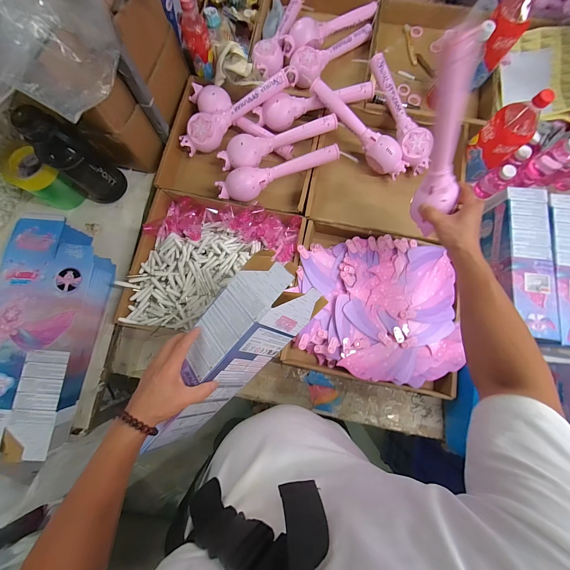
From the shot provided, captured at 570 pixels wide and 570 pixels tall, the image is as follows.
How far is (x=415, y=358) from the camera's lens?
54.4cm

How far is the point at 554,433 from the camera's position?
222 millimetres

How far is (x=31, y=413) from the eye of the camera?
0.478 m

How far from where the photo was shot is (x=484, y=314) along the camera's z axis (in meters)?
0.352

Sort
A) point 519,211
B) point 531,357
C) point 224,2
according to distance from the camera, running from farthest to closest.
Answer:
1. point 224,2
2. point 519,211
3. point 531,357

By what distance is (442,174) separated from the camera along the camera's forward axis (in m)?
0.417

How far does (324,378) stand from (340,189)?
0.498 m

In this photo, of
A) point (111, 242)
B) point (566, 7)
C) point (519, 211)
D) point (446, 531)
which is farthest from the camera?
point (566, 7)

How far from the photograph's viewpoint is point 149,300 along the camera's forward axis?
573 millimetres

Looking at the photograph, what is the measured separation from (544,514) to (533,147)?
82.6cm

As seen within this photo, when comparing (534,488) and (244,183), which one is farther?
(244,183)

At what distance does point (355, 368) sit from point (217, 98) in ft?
2.498

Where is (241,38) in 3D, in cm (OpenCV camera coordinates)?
(-13.5, -76.6, 76.3)

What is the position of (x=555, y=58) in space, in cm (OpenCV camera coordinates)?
(77.0, -64.6, 70.0)

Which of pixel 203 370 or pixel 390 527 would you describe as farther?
pixel 203 370

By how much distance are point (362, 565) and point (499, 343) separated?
0.988 ft

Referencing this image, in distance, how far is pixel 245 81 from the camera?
673 millimetres

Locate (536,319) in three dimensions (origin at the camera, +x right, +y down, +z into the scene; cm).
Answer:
(52.0, 7.2, 50.6)

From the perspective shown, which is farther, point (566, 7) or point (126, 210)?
point (566, 7)

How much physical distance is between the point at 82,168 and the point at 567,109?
121.9 centimetres

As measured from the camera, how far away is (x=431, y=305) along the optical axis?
1.825 ft

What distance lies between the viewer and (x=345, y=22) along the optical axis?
0.739 meters

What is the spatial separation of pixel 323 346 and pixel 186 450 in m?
1.172
